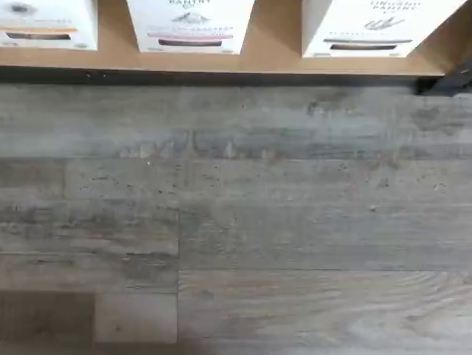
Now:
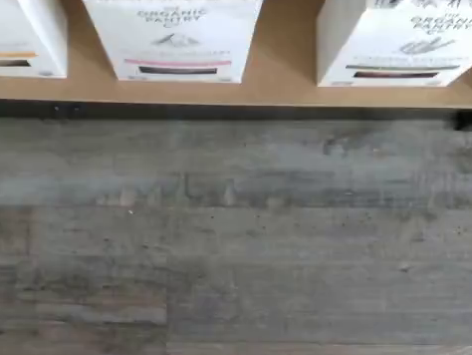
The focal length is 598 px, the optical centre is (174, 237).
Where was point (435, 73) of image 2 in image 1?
[394, 46]
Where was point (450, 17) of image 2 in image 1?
[400, 1]
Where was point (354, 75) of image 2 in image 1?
[331, 47]
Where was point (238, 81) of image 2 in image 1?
[238, 52]
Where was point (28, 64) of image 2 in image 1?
[69, 37]
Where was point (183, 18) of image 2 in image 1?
[198, 0]
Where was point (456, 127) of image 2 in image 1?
[416, 92]
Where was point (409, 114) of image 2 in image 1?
[378, 81]
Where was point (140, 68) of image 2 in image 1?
[160, 41]
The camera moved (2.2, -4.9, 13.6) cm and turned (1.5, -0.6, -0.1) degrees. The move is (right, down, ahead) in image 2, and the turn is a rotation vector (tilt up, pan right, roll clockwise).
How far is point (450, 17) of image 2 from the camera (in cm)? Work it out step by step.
Same point in image 1: (400, 1)
Lens distortion: small
Corrected for the turn = (400, 1) rotated by (-1.5, 0.6, 0.1) degrees = (405, 18)
Shift in x = 405 - 450 = -45 px
Pixels from centre = 405 - 174 = 231 px
Depth = (focal length * move right - pixels from centre * move ahead) / shift = (598 * 2.2 - 231 * 13.6) / (-45) = (1315.6 - 3141.6) / (-45) = -1826 / (-45) = 40.6 cm
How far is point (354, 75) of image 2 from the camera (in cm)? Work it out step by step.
Same point in image 1: (331, 47)
Lens distortion: small
Corrected for the turn = (331, 47) rotated by (-1.5, 0.6, 0.1) degrees = (337, 64)
Shift in x = 337 - 354 = -17 px
Pixels from centre = 337 - 174 = 163 px
Depth = (focal length * move right - pixels from centre * move ahead) / shift = (598 * 2.2 - 163 * 13.6) / (-17) = (1315.6 - 2216.8) / (-17) = -901.2 / (-17) = 53.0 cm
